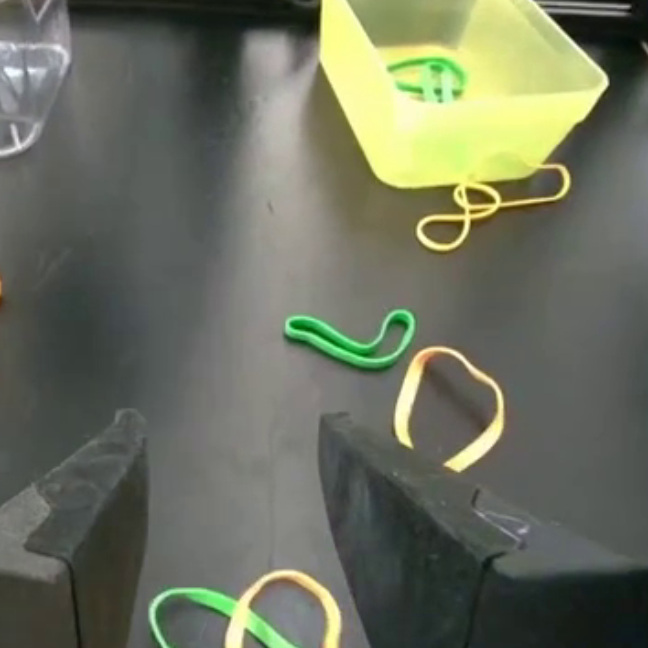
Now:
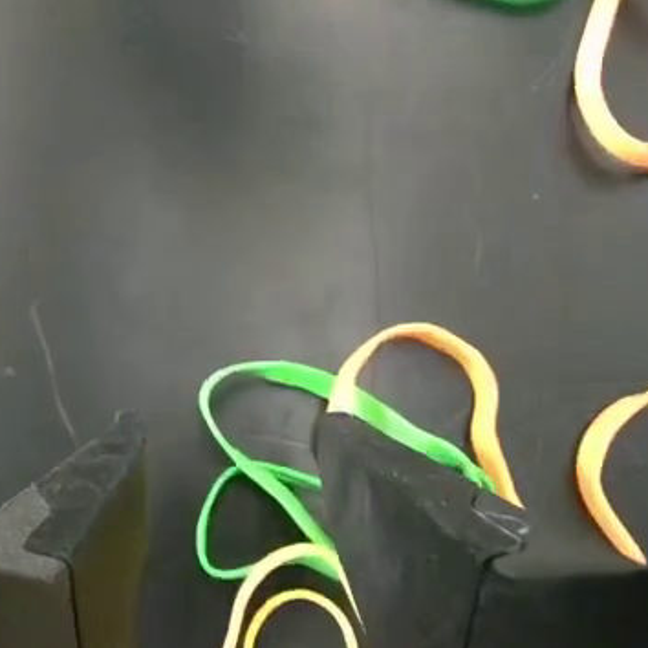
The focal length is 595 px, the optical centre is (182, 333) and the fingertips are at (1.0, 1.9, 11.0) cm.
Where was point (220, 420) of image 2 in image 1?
[163, 628]
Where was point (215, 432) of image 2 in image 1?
[158, 637]
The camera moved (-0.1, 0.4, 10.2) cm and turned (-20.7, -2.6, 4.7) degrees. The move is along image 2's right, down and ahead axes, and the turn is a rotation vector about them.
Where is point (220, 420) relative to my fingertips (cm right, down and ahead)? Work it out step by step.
Same point in image 1: (163, 628)
Lens distortion: small, but the parallax is too slight for a reliable depth
Depth ≈ 15.4 cm
Right of the camera = (x − centre x) × depth / focal length = (220 − 182) × 15.4 / 595 = 1.0 cm
Down from the camera = (y − centre y) × depth / focal length = (420 − 333) × 15.4 / 595 = 2.3 cm
Offset = (right, down, depth) − fingertips = (1.0, 2.3, 15.4) − (1.0, 1.9, 11.0) = (0.0, 0.4, 4.4) cm
Would closing now pinch that exact spot? no
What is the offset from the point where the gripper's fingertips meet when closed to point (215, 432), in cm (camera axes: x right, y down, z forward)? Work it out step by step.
Same point in image 1: (158, 637)
Lens distortion: small, but the parallax is too slight for a reliable depth
Depth ≈ 14.5 cm
Right of the camera = (x − centre x) × depth / focal length = (215 − 182) × 14.5 / 595 = 0.8 cm
Down from the camera = (y − centre y) × depth / focal length = (432 − 333) × 14.5 / 595 = 2.4 cm
Offset = (right, down, depth) − fingertips = (0.8, 2.4, 14.5) − (1.0, 1.9, 11.0) = (-0.2, 0.5, 3.5) cm
Would closing now pinch that exact spot? no
